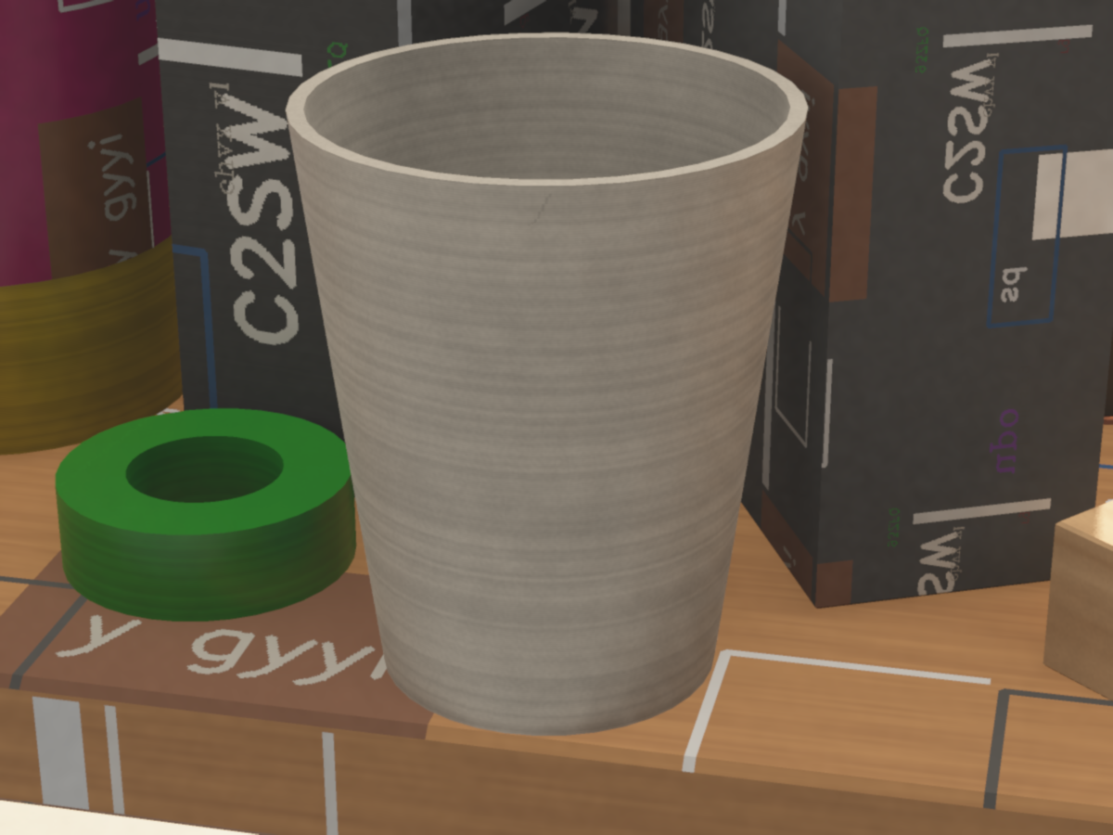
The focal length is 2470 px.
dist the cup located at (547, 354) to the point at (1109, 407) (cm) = 20.8
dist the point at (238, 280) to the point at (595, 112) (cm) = 9.4
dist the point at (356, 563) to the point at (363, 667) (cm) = 4.3
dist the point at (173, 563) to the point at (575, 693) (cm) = 8.9
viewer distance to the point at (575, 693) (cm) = 43.9
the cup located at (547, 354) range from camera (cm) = 40.3
